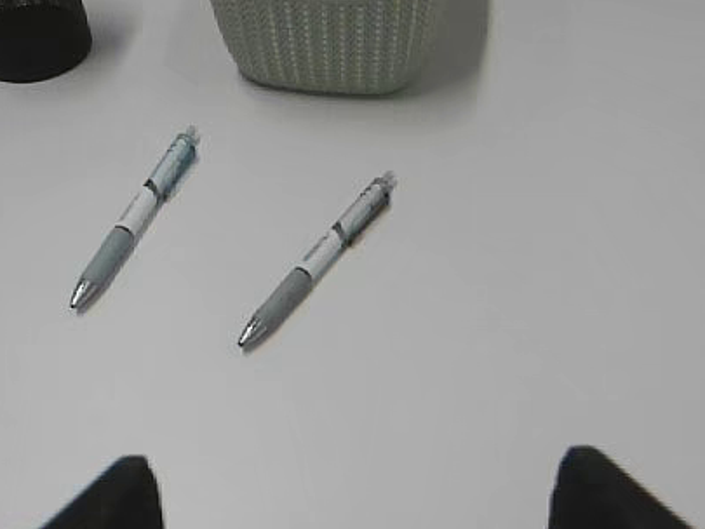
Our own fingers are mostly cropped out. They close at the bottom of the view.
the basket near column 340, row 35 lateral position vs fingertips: 0.4cm to the left
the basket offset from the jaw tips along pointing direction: 43.1cm
